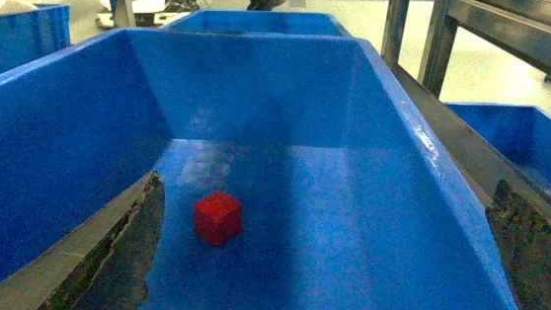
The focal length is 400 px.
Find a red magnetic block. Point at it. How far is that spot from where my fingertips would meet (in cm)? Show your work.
Where the fingertips would meet: pixel (326, 189), depth ≈ 10.1 cm
Red magnetic block: pixel (218, 210), depth ≈ 39.1 cm
Ahead = object depth - fingertip depth = 39.1 - 10.1 = 29.0 cm
Right of the fingertips ≈ -8.1 cm
Down from the fingertips ≈ 8.7 cm
Distance = sqrt(ahead^2 + right^2 + down^2) = sqrt(29.0^2 + (-8.1)^2 + 8.7^2) = 31.3 cm
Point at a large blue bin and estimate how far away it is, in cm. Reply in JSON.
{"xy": [367, 232], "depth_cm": 39.1}
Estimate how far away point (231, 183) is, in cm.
50.5
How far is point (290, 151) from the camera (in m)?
0.58
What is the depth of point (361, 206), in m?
0.43
